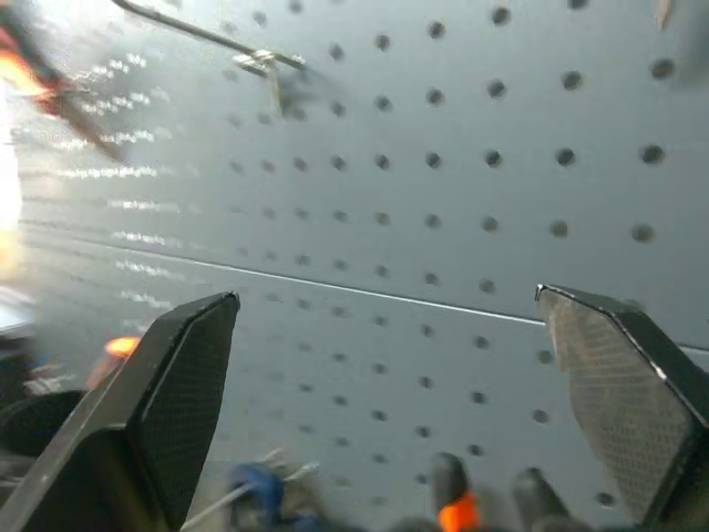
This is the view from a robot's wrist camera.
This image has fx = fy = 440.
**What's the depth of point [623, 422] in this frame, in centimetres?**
7.3 centimetres

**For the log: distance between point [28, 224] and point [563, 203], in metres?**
0.541 metres

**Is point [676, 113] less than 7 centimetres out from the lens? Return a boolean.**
false

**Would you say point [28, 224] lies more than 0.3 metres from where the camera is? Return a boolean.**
true

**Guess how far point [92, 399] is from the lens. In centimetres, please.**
6.3 centimetres

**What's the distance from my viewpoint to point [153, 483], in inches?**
2.5 inches

